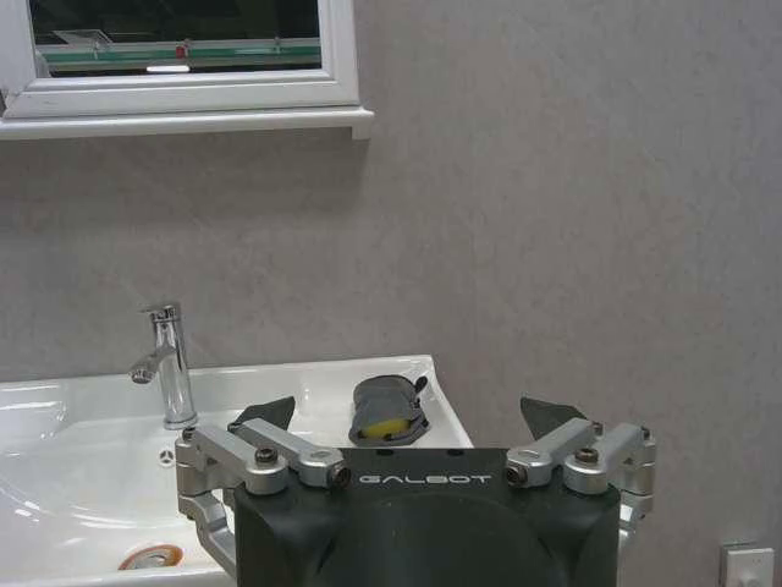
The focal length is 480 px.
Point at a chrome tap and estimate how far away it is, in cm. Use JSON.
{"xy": [170, 365], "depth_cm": 70.4}
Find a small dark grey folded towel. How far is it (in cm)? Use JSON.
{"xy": [387, 411], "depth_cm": 63.0}
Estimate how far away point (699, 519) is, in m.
0.900
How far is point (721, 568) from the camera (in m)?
0.907
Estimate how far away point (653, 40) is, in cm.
79.9
